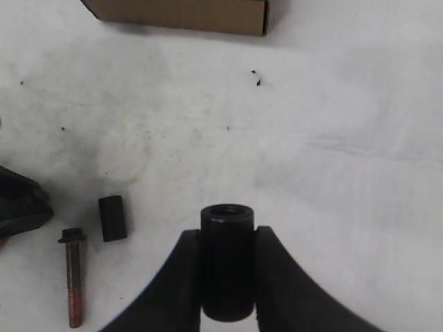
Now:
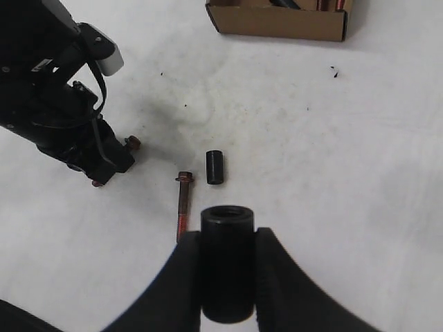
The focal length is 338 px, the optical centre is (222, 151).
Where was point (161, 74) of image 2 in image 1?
[21, 83]
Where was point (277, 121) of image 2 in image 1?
[190, 146]
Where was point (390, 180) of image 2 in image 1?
[331, 215]
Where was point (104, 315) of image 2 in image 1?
out of view
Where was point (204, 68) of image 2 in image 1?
[83, 74]
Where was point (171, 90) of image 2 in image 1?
[37, 108]
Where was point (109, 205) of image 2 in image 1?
out of view
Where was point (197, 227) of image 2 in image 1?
[98, 300]
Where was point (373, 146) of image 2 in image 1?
[309, 174]
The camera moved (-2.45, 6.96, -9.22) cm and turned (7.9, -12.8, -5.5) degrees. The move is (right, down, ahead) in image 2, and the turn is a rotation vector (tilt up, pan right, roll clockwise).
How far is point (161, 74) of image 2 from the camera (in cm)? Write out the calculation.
In image 1: (21, 83)
Lens distortion: small
Without the rotation = (21, 83) rotated by (-7.9, 12.8, 5.5) degrees = (120, 121)
Shift in y = 121 − 74 = 47 px
Pixels from centre = 121 − 151 = -30 px
Depth = (focal length × move down − pixels from centre × move ahead) ÷ shift = (338 × 6.96 − (-30) × (-9.22)) ÷ 47 = (2352.48 − 276.6) ÷ 47 = 2075.88 ÷ 47 = 44.2 cm
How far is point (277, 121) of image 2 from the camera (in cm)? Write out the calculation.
In image 1: (190, 146)
Lens distortion: small
Without the rotation = (190, 146) rotated by (-7.9, 12.8, 5.5) degrees = (264, 194)
Shift in y = 194 − 121 = 73 px
Pixels from centre = 194 − 151 = 43 px
Depth = (focal length × move down − pixels from centre × move ahead) ÷ shift = (338 × 6.96 − 43 × (-9.22)) ÷ 73 = (2352.48 − (-396.46)) ÷ 73 = 2748.94 ÷ 73 = 37.7 cm
